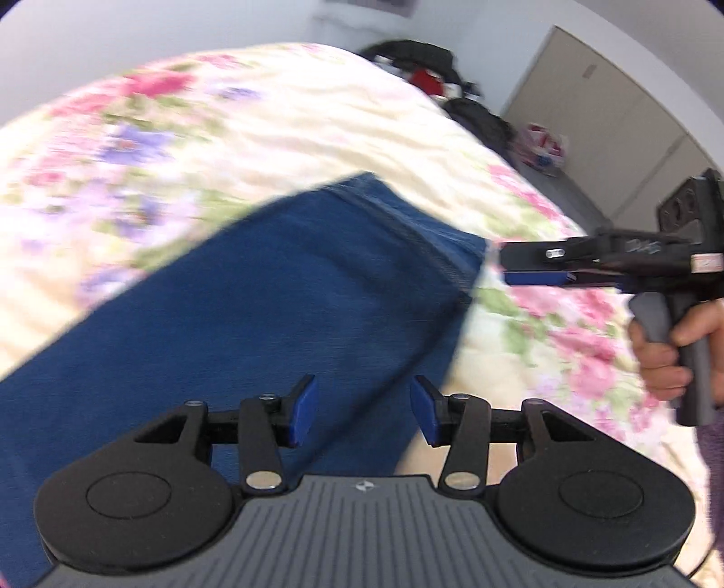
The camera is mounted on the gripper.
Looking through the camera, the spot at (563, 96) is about 1.959 m away.
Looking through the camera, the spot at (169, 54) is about 1.107 m away.
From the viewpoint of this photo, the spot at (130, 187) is 0.298 m away.
